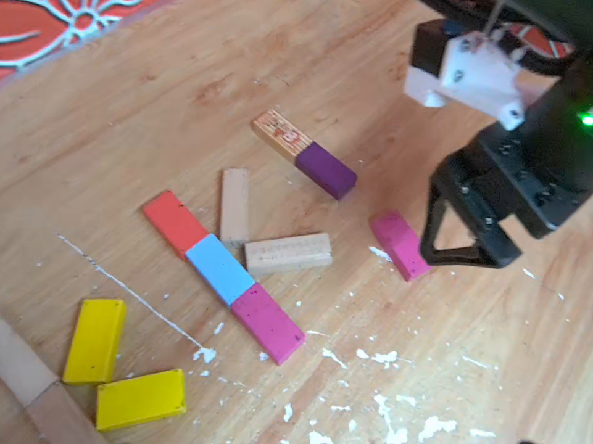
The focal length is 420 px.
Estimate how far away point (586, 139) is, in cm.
22.8
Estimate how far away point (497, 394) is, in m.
0.341
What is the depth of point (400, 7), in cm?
58.6
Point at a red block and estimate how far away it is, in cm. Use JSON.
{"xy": [168, 214], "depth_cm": 37.3}
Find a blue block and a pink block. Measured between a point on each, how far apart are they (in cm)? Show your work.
Blue block: at (209, 255), depth: about 35.6 cm
Pink block: at (271, 325), depth: about 33.2 cm
Difference across the image: about 7.6 cm
Depth difference = 35.6 - 33.2 = 2.4 cm
Distance = sqrt(difference across the image^2 + depth difference^2) = sqrt(7.6^2 + 2.4^2) = 8.0 cm
